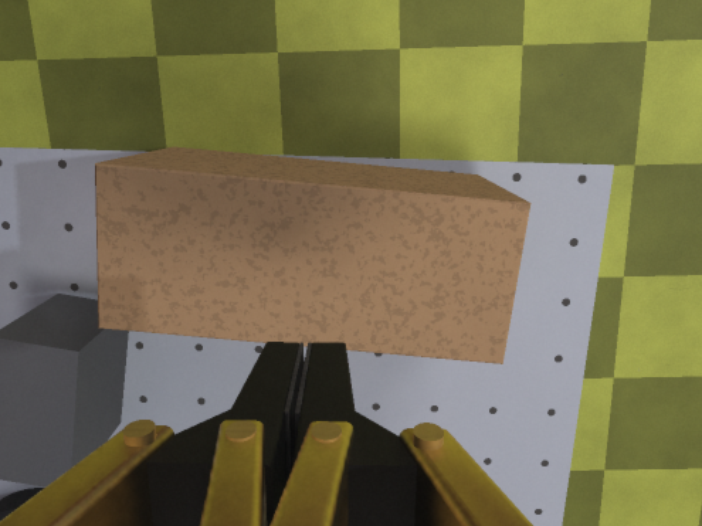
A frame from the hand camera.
Could you figure out which of the box at [308, 253] and the point at [122, 357] is farther away?
the point at [122, 357]
Could you figure out which of the point at [461, 336] and the block at [51, 390] is farther away?
the block at [51, 390]
Could you figure out which of the point at [142, 2] and the point at [149, 193] is farther away?
the point at [142, 2]
Could you figure out which of the point at [701, 447] and the point at [400, 345] is farther away?
the point at [701, 447]
